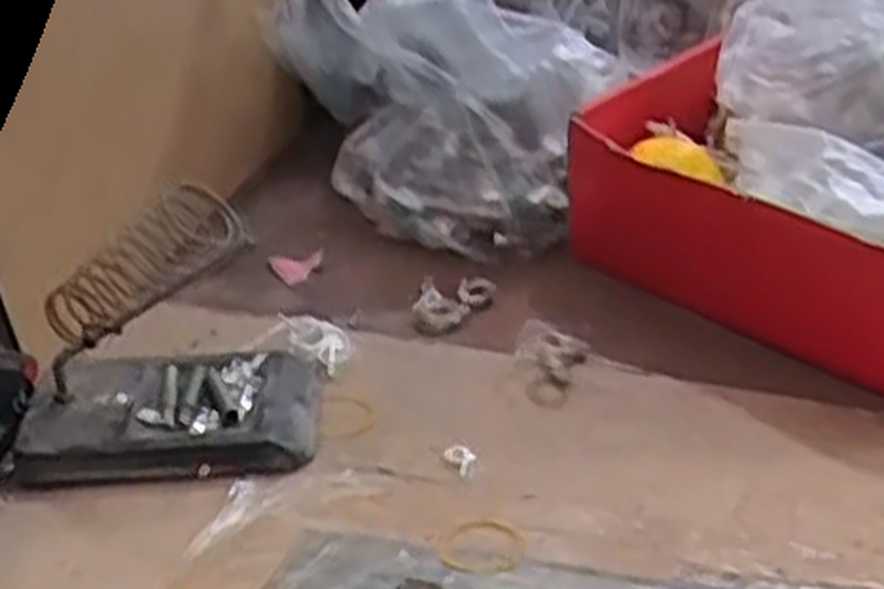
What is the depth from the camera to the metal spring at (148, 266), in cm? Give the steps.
Edge pixels: (47, 324), (230, 204)
Actual span parallel to the image plane ≈ 8.0 cm
Span in pixels = √((230 - 47)² + (324 - 204)²) = 219 px
Focal length ≈ 1180 px
Depth = focal length · actual span / span in pixels = 1180 · 8.0 / 219 = 43.1 cm
